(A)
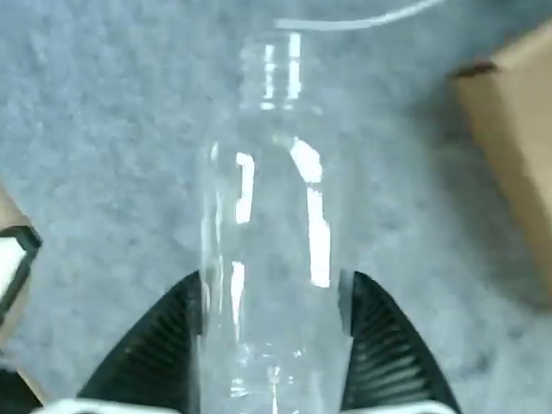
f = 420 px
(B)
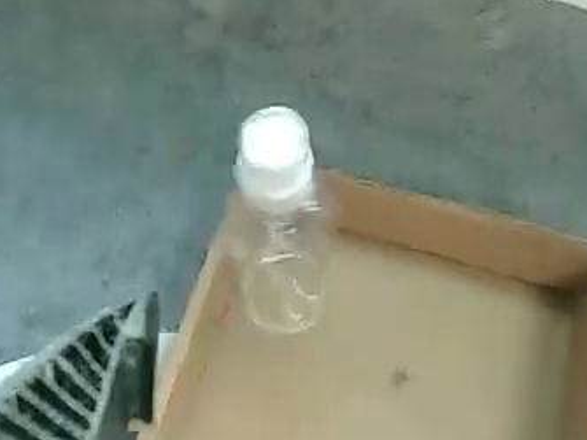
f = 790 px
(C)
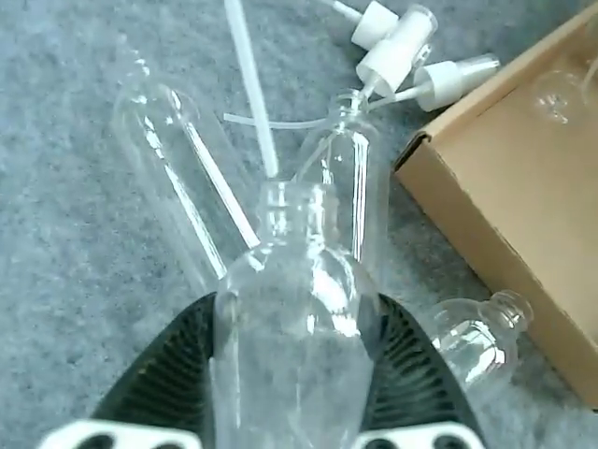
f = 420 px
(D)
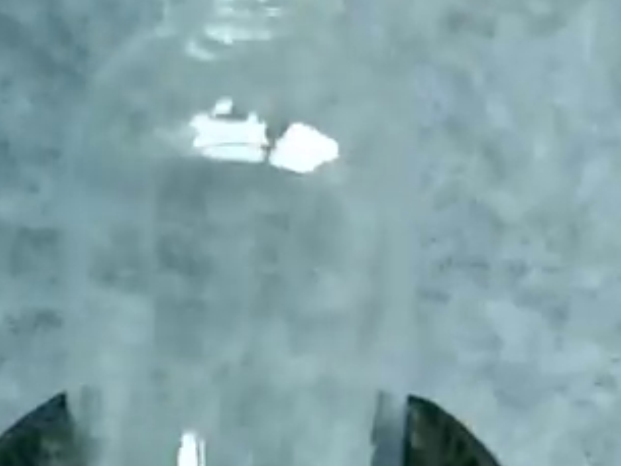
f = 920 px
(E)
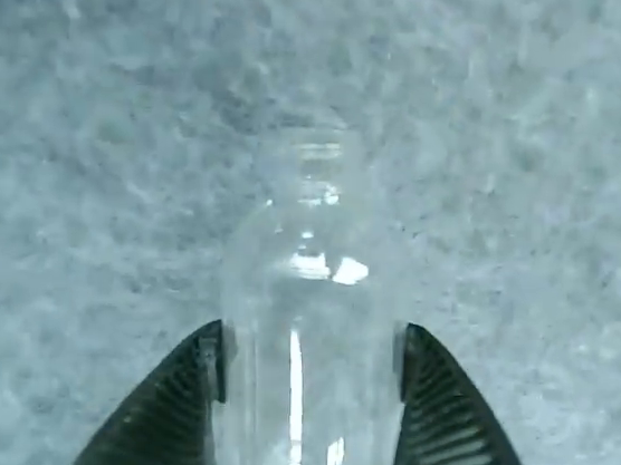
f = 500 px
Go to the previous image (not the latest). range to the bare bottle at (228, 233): 0.122 metres
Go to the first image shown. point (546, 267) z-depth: 0.199 metres
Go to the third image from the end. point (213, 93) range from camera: 0.213 metres
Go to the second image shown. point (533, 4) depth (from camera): 0.401 metres
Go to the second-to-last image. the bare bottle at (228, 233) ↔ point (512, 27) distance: 0.049 metres
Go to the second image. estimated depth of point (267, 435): 0.320 metres
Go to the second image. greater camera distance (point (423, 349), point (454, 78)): point (454, 78)
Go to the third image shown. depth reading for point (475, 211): 0.177 metres
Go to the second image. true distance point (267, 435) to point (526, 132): 0.181 metres
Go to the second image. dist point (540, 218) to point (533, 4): 0.117 metres
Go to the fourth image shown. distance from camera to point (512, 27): 0.130 metres
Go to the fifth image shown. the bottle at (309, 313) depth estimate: 0.141 metres
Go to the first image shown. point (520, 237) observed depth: 0.205 metres
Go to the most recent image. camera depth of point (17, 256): 0.145 metres
